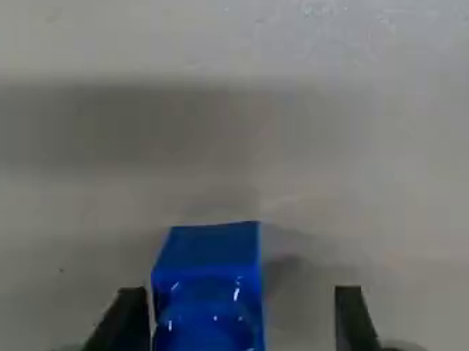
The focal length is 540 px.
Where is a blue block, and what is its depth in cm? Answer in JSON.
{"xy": [206, 310], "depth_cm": 13.2}
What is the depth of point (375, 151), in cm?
18.1
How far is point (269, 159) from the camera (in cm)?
18.0
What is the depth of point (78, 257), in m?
0.182
